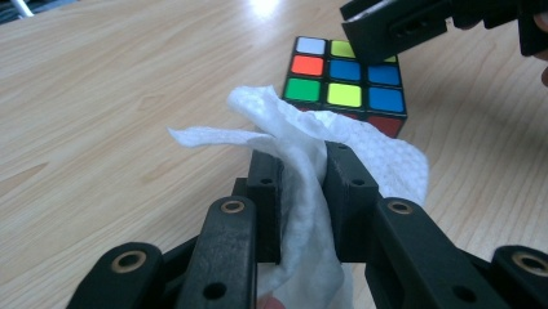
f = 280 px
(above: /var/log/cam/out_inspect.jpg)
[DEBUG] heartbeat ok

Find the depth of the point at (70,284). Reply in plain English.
Maybe 13.0 centimetres.

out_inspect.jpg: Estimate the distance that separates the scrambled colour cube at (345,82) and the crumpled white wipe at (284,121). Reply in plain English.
Around 5.6 centimetres.

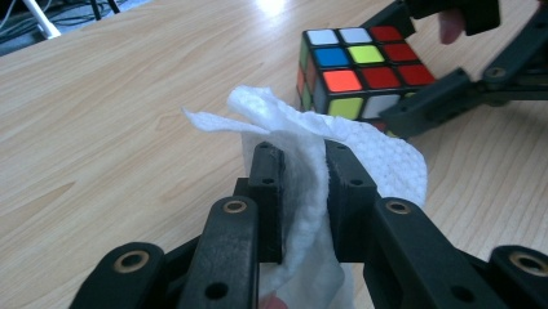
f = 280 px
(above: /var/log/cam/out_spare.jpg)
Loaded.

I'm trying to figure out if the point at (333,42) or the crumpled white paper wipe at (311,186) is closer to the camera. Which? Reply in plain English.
The crumpled white paper wipe at (311,186).

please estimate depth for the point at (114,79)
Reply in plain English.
I'd say 24.8 centimetres.

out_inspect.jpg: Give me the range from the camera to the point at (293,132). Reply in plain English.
9.0 centimetres from the camera.

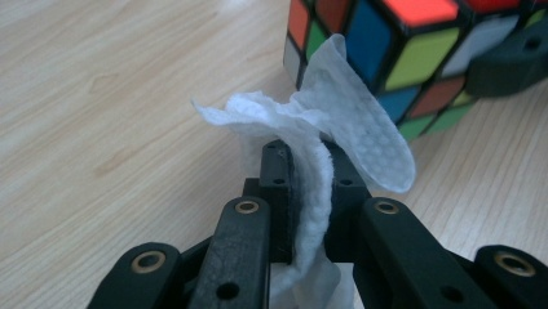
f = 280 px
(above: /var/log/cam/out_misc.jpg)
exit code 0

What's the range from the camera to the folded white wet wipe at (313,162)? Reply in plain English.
Depth: 8.3 centimetres.

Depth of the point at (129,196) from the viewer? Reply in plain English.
Roughly 14.2 centimetres from the viewpoint.

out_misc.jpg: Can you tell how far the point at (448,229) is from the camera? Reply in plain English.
13.6 centimetres from the camera.

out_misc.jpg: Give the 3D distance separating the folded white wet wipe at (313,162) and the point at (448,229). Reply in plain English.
About 9.7 centimetres.

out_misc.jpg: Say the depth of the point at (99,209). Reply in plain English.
Approximately 13.8 centimetres.

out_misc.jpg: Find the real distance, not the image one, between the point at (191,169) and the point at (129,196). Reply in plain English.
Somewhere around 3.3 centimetres.

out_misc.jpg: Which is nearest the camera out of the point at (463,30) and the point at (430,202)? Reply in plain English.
The point at (463,30) is closest.

